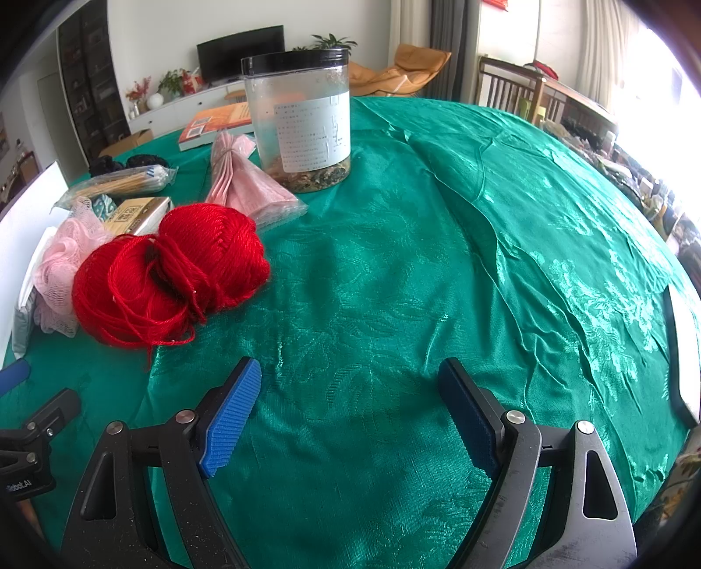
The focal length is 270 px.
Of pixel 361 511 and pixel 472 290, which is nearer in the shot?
pixel 361 511

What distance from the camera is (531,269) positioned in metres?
0.156

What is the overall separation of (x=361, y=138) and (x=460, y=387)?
11.90 inches

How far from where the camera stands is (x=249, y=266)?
0.408 ft

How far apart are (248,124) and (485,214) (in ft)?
1.097

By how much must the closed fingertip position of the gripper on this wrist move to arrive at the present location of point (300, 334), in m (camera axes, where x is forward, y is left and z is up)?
(0.004, 0.024, 0.014)

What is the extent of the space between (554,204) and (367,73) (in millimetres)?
2042

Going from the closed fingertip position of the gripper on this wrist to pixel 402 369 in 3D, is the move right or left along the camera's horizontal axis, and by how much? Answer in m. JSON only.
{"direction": "right", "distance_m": 0.025}

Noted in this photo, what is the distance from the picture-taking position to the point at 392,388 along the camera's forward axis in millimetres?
114

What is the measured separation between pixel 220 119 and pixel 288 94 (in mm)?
281

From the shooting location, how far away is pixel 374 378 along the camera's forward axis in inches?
4.62

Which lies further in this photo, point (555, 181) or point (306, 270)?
point (555, 181)

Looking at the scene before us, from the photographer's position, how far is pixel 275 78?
0.458 feet

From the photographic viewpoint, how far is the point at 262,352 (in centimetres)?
12.7

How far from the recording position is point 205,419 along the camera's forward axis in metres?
0.068

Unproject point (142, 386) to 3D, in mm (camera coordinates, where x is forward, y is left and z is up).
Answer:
(110, 112, -54)

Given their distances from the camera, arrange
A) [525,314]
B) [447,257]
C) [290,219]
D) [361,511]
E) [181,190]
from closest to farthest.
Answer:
1. [361,511]
2. [525,314]
3. [447,257]
4. [290,219]
5. [181,190]

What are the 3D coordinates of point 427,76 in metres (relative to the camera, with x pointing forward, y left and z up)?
(1.526, -0.618, 1.624)

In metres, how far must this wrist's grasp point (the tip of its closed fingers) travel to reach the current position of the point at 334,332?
0.017

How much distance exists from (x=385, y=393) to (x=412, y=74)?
2210 millimetres

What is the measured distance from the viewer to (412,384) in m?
0.115

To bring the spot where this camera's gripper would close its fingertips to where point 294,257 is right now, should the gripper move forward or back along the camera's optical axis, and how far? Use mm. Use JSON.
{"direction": "forward", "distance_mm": 37}

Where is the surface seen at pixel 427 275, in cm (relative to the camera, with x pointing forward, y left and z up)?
(15.5, -4.8, 0.8)

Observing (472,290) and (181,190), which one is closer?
(472,290)

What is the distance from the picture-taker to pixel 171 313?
0.110 metres

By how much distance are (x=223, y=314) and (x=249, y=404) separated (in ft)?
0.204

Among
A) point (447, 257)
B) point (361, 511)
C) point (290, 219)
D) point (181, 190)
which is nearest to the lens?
point (361, 511)
